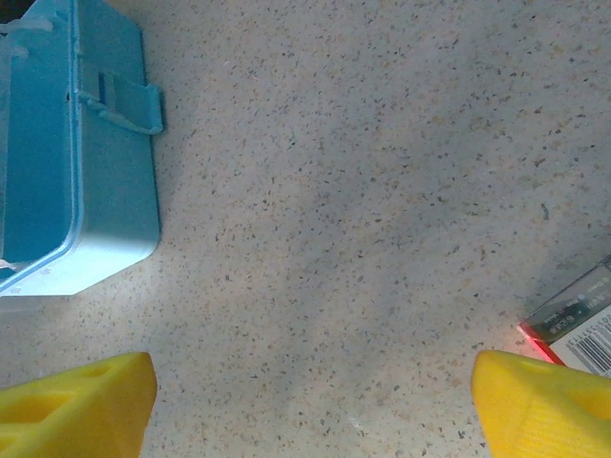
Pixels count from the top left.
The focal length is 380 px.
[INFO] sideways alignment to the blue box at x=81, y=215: left by 0.15 m
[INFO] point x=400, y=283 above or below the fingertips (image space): above
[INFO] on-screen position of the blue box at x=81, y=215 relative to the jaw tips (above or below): above
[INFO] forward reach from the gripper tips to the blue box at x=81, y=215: 0.15 m
